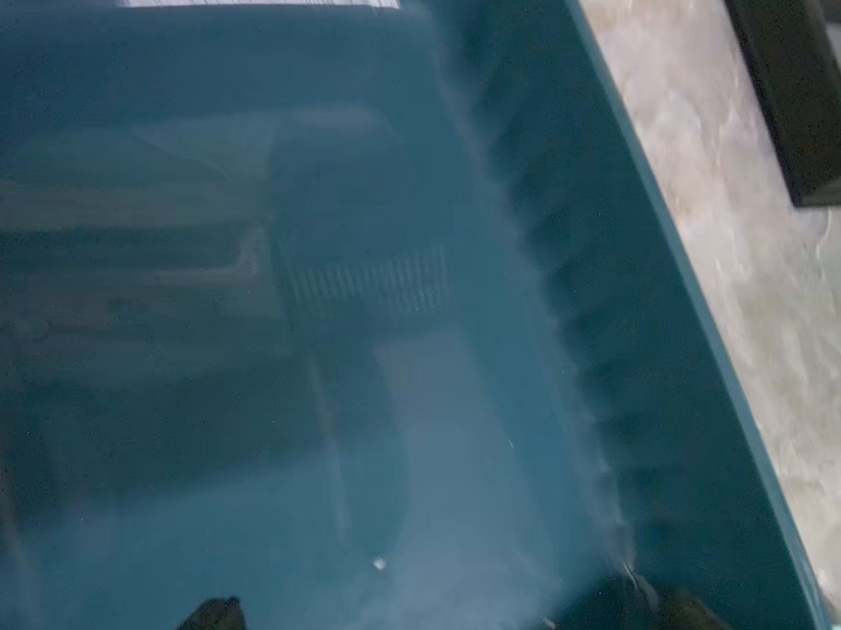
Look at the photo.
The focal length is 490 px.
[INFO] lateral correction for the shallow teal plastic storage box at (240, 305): left
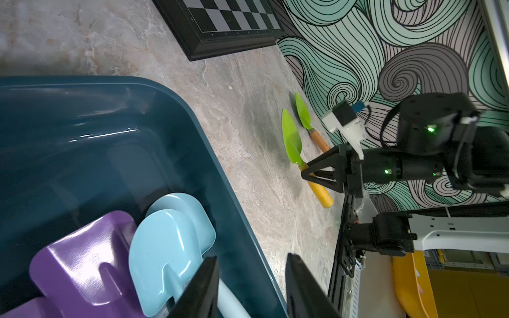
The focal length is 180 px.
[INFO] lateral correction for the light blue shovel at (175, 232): left
